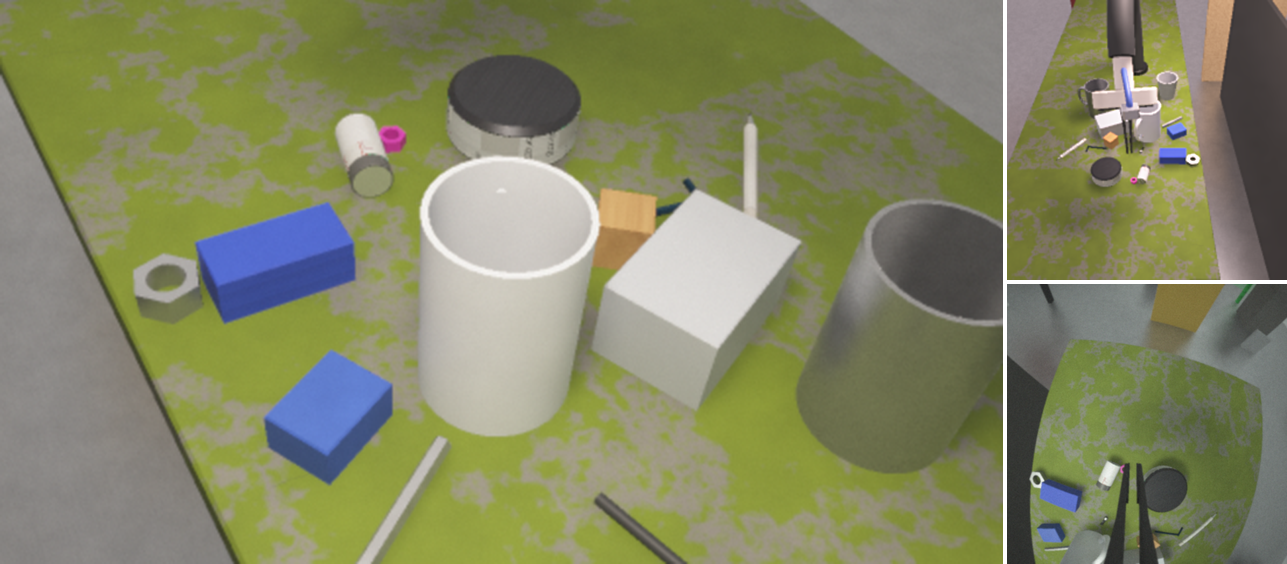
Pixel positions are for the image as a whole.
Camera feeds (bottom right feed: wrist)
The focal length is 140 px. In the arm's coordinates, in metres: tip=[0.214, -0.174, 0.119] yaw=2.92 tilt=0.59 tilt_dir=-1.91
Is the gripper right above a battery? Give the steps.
Battery: pixel (1107, 475)
Spot straight below the gripper: (1127, 454)
Error right in the image ≈ -0.033 m
Error up in the image ≈ -0.034 m
Image right, in the arm's axes = (cos(yaw), sin(yaw)) = (cos(2.92), sin(2.92)) = (-0.976, 0.220)
Image up, in the arm's axes = (-sin(yaw), cos(yaw)) = (-0.220, -0.976)
Move = error right × image right + error up × image up = -0.033 × (-0.976, 0.220) + (-0.034) × (-0.220, -0.976) = (0.040, 0.026) m
Goal = tip + move = (0.214, -0.174) + (0.040, 0.026) = (0.254, -0.148) m
Distance to move = √(0.040² + 0.026²) = 0.048 m
Lined up (within 0.02 m)? 0.048 ≥ 0.02, so no
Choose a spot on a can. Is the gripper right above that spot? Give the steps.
Can: pixel (1164, 488)
Spot straight below the gripper: (1127, 454)
Error right in the image ≈ 0.061 m
Error up in the image ≈ -0.058 m
Image right, in the arm's axes = (cos(yaw), sin(yaw)) = (cos(2.92), sin(2.92)) = (-0.976, 0.220)
Image up, in the arm's axes = (-sin(yaw), cos(yaw)) = (-0.220, -0.976)
Move = error right × image right + error up × image up = 0.061 × (-0.976, 0.220) + (-0.058) × (-0.220, -0.976) = (-0.047, 0.070) m
Goal = tip + move = (0.214, -0.174) + (-0.047, 0.070) = (0.167, -0.104) m
Distance to move = √((-0.047)² + 0.070²) = 0.084 m
Lined up (within 0.02 m)? 0.084 ≥ 0.02, so no
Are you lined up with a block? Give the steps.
Block: pixel (1060, 495)
Spot straight below the gripper: (1127, 454)
Error right in the image ≈ -0.120 m
Error up in the image ≈ -0.077 m
Image right, in the arm's axes = (cos(yaw), sin(yaw)) = (cos(2.92), sin(2.92)) = (-0.976, 0.220)
Image up, in the arm's axes = (-sin(yaw), cos(yaw)) = (-0.220, -0.976)
Move = error right × image right + error up × image up = -0.120 × (-0.976, 0.220) + (-0.077) × (-0.220, -0.976) = (0.134, 0.049) m
Goal = tip + move = (0.214, -0.174) + (0.134, 0.049) = (0.348, -0.125) m
Distance to move = √(0.134² + 0.049²) = 0.143 m
Lined up (within 0.02 m)? 0.143 ≥ 0.02, so no
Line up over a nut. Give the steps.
Nut: pixel (1035, 479)
Spot straight below the gripper: (1127, 454)
Error right in the image ≈ -0.190 m
Error up in the image ≈ -0.061 m
Image right, in the arm's axes = (cos(yaw), sin(yaw)) = (cos(2.92), sin(2.92)) = (-0.976, 0.220)
Image up, in the arm's axes = (-sin(yaw), cos(yaw)) = (-0.220, -0.976)
Move = error right × image right + error up × image up = -0.190 × (-0.976, 0.220) + (-0.061) × (-0.220, -0.976) = (0.199, 0.018) m
Goal = tip + move = (0.214, -0.174) + (0.199, 0.018) = (0.413, -0.156) m
Distance to move = √(0.199² + 0.018²) = 0.200 m
Lined up before moving (within 0.02 m)? 0.200 ≥ 0.02, so no
